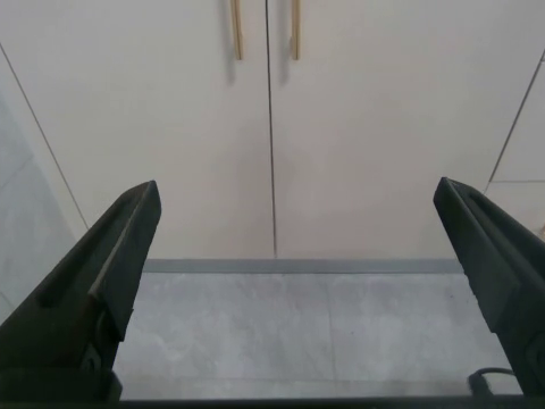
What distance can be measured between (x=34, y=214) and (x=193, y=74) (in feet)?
1.247

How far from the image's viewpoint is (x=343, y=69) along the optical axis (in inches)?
21.63

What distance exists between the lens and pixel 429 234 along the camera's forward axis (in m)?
0.791

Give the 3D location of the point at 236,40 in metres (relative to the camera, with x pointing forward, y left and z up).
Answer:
(0.512, 0.049, 0.226)

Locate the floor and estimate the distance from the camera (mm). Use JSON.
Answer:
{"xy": [285, 330], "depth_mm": 847}

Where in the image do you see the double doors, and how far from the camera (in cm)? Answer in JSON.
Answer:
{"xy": [274, 125], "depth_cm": 61.3}

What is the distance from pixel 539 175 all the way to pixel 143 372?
0.881 m

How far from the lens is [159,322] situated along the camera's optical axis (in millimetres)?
866

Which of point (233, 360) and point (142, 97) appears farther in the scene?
point (233, 360)

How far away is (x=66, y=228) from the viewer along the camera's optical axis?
29.60 inches

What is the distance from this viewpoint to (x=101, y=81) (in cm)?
56.1

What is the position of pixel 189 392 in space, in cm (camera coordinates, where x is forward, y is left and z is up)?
(75.1, 17.1, -38.4)

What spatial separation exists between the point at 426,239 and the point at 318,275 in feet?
0.912

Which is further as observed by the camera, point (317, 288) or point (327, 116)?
point (317, 288)

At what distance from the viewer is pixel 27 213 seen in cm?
63.2

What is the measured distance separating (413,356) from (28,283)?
767mm

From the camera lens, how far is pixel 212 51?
0.533 meters

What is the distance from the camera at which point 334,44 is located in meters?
0.526

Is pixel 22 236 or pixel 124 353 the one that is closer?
pixel 22 236
